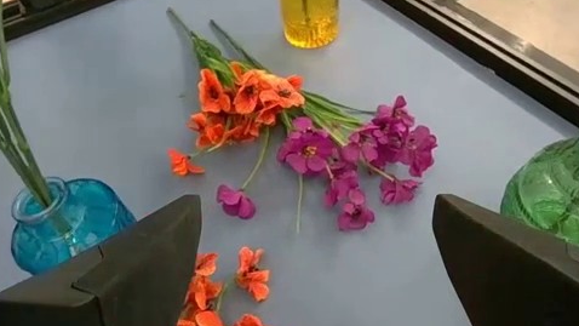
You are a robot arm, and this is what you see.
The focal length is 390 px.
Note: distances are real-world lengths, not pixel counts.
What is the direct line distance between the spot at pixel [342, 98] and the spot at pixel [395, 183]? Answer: 114 mm.
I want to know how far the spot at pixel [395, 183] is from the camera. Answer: 308 mm.
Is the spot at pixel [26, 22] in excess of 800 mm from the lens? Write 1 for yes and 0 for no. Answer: 0
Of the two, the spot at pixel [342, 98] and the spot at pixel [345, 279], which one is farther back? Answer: The spot at pixel [342, 98].
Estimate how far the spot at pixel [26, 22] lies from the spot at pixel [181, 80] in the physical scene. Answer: 270 mm.
